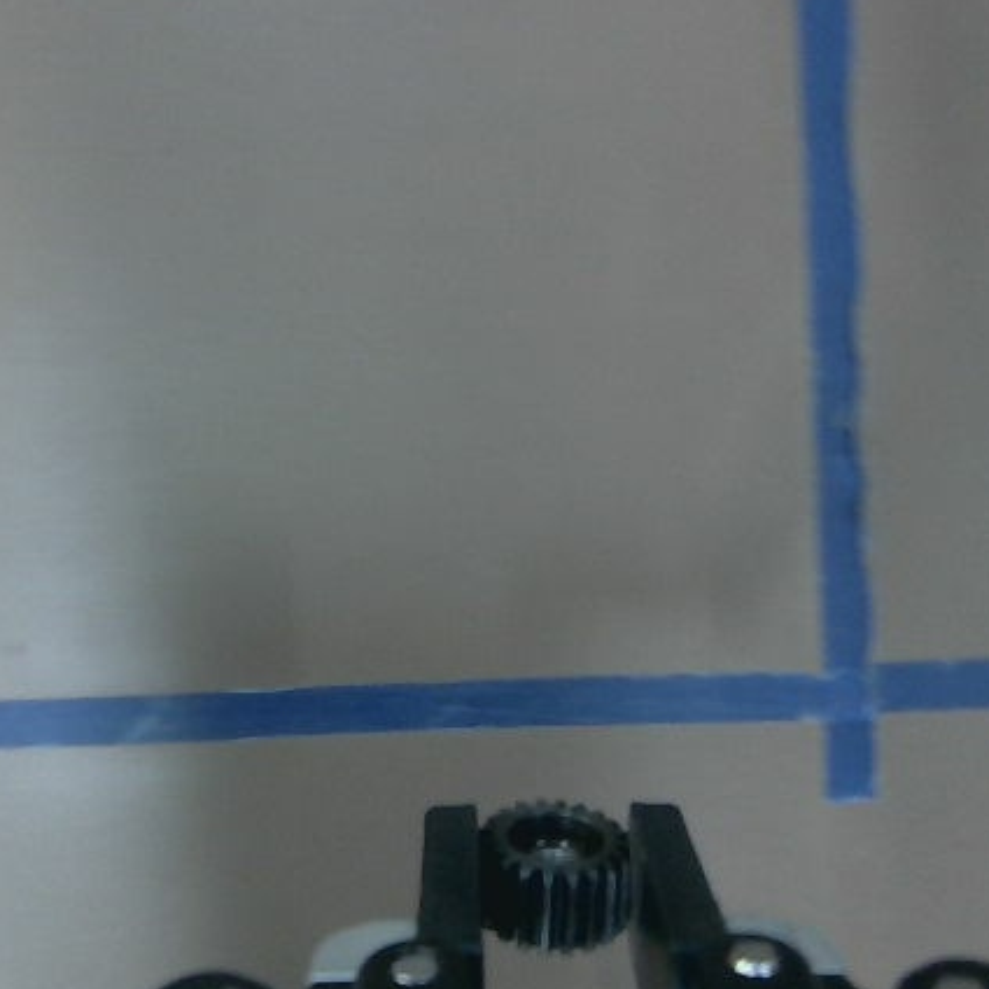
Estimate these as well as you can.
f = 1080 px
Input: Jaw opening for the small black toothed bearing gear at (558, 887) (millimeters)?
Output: 18 mm.
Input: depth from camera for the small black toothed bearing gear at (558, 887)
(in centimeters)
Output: 13.4 cm.
